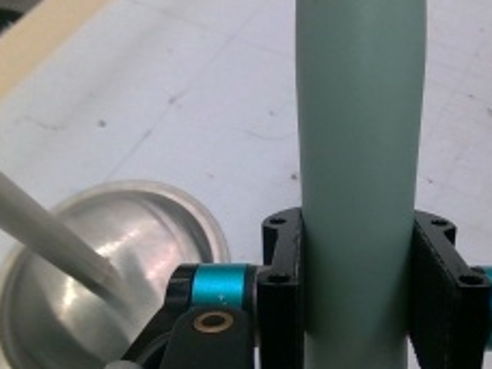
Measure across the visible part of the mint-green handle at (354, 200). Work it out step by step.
Real size ≈ 2.2 cm
Opposite edges: (303, 200), (413, 200)
Size in the image = 413 - 303 = 110 px
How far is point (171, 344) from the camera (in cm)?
6.4
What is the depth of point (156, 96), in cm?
35.7
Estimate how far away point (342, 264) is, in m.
0.092
